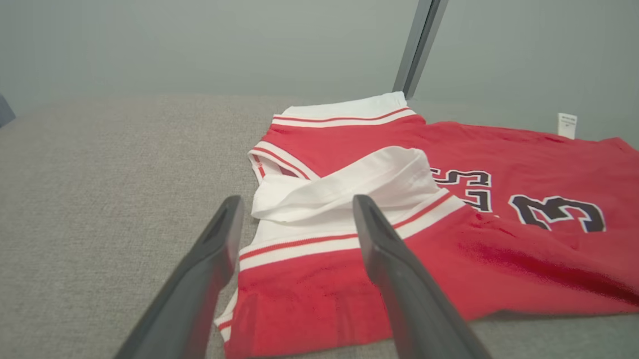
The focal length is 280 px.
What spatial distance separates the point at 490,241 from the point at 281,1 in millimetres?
584

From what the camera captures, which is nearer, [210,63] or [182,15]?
[182,15]

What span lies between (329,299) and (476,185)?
17.8 cm

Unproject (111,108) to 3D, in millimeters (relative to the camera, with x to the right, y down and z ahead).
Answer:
(-255, -88, 322)

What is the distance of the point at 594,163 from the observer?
0.30 metres

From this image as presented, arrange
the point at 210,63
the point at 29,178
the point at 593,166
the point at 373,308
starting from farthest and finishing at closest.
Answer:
the point at 210,63
the point at 593,166
the point at 29,178
the point at 373,308

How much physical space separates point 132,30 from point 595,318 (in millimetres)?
789

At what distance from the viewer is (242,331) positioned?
0.14 metres

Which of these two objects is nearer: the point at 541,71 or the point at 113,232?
the point at 113,232

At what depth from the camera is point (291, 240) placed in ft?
0.57

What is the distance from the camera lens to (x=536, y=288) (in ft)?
0.58

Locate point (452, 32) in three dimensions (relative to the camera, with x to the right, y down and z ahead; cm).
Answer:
(30.9, -34.3, 65.5)

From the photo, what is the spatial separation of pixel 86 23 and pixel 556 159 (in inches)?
32.47

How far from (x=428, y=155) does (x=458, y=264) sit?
0.410ft

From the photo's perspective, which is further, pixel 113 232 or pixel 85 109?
pixel 85 109

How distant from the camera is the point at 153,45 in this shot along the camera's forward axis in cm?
57.3

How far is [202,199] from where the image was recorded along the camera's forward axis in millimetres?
210

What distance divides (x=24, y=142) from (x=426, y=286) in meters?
0.38

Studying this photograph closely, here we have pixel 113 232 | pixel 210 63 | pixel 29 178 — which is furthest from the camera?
pixel 210 63

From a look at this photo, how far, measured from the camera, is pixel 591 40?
0.69 metres

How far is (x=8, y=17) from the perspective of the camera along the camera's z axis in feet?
1.60

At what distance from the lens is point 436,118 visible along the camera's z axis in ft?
1.19

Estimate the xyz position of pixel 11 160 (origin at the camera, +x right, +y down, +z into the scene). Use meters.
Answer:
(-0.289, -0.018, 0.232)
